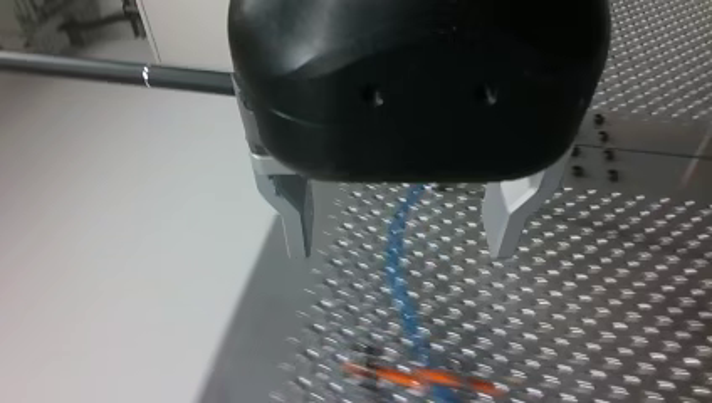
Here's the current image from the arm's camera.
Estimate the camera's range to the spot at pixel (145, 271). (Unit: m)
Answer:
1.248 meters.
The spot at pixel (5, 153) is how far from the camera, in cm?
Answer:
158.5 centimeters.
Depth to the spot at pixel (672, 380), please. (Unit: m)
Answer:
0.317 meters.
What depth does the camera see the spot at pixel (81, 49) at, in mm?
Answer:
2061 millimeters.
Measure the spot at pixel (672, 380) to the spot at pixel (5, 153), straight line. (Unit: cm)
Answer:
183.8 centimeters.
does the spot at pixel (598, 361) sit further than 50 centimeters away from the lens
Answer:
No.
